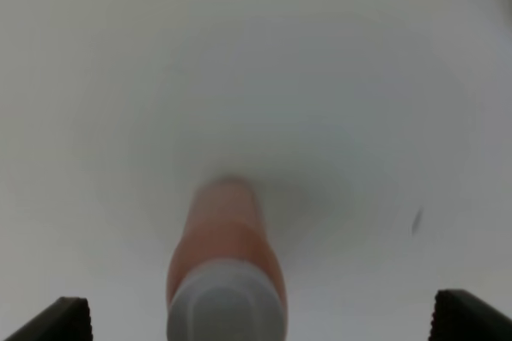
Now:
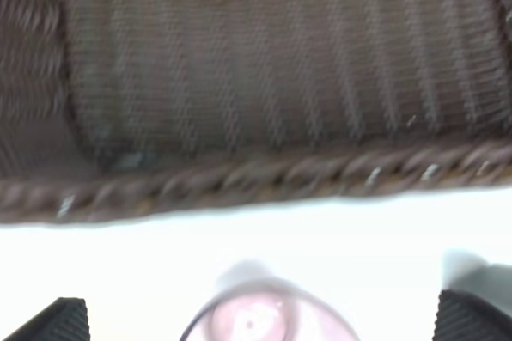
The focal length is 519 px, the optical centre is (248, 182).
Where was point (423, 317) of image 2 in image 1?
out of view
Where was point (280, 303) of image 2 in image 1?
out of view
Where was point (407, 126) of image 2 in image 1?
out of view
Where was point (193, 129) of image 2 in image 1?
out of view
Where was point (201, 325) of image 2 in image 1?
out of view
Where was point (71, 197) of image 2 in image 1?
out of view
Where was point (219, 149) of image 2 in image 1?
out of view
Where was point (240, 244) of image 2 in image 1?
out of view
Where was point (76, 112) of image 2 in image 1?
out of view
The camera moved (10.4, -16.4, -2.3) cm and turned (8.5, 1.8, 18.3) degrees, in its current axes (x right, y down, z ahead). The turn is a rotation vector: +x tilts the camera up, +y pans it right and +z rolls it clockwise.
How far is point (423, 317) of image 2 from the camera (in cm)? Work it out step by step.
Same point in image 1: out of view, so can't triangulate
Depth by eye ≈ 27.2 cm
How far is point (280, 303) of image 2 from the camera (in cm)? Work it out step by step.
Same point in image 1: out of view, so can't triangulate
Depth by eye ≈ 26.7 cm
